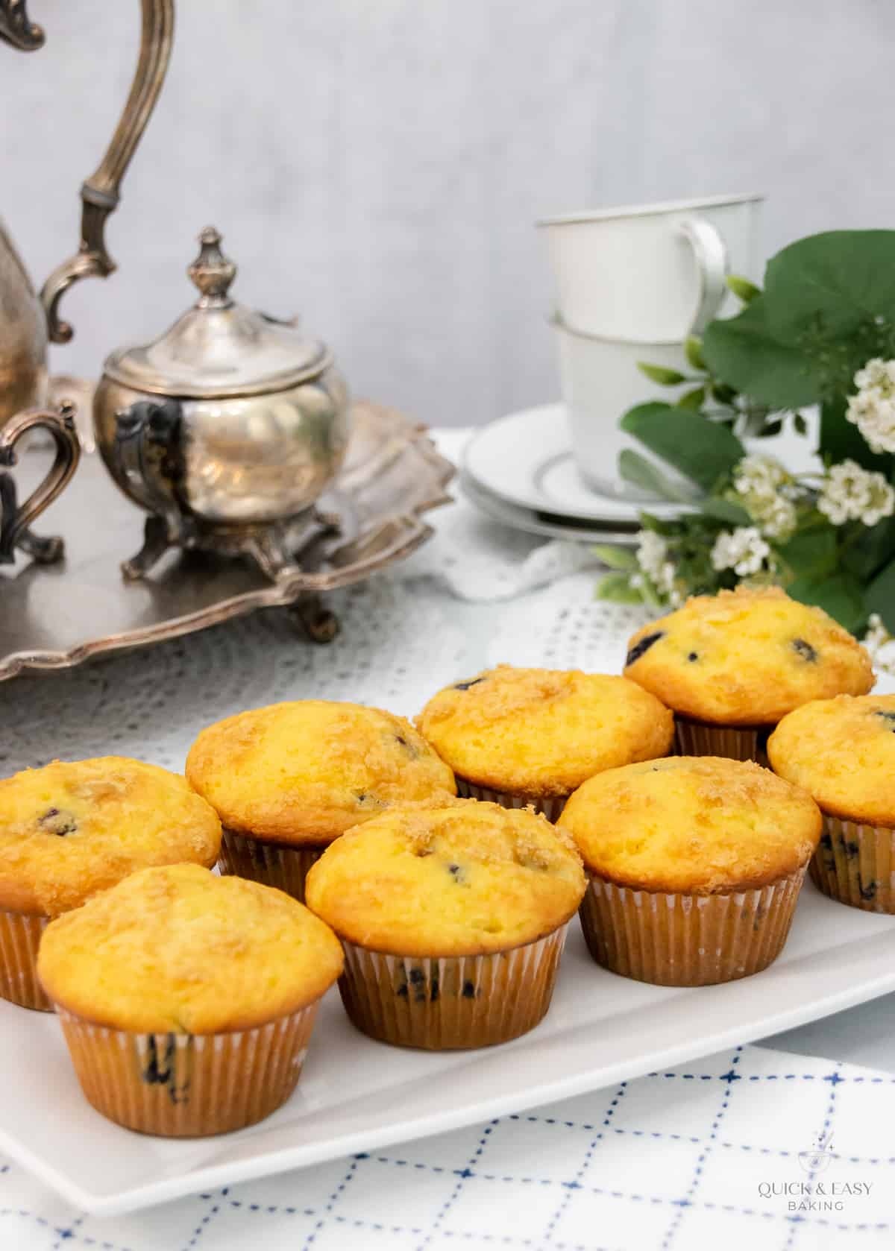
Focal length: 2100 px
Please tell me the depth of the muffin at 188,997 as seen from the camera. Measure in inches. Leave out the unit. 22.0
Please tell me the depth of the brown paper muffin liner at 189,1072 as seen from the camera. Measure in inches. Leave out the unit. 21.9
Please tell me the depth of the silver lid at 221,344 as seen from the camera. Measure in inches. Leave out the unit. 31.1
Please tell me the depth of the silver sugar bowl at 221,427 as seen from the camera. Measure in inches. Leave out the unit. 30.4
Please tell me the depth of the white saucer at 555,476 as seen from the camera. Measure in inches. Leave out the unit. 36.6
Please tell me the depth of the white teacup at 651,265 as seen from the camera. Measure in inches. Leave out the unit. 33.3
